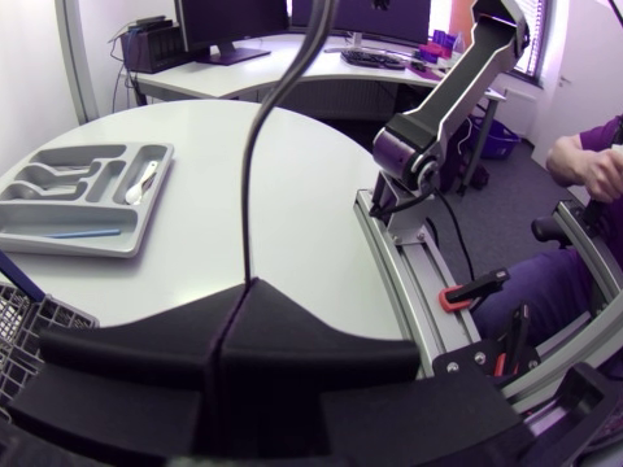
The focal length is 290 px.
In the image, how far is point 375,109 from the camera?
229.1 centimetres

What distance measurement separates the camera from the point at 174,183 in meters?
0.476

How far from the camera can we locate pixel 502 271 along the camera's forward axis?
316mm

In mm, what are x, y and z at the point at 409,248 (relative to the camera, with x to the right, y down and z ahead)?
(130, 21, 374)

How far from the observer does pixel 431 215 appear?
168.7 centimetres

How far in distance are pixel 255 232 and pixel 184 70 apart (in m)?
1.015

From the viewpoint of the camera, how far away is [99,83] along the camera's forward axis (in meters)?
1.003

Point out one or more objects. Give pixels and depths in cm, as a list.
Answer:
- organizer [52, 244]: 28.7 cm
- thin handle [87, 235]: 35.7 cm

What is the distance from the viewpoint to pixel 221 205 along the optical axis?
447mm

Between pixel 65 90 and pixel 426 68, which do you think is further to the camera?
pixel 426 68

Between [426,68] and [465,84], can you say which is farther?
[426,68]

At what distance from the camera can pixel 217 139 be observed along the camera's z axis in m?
0.599

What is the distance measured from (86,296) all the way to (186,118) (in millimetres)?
540

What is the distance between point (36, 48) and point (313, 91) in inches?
77.26

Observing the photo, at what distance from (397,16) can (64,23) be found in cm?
168.1

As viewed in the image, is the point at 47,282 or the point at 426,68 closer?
the point at 47,282

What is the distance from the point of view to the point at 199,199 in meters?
0.454

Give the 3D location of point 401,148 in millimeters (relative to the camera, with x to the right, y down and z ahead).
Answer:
(107, -95, 319)
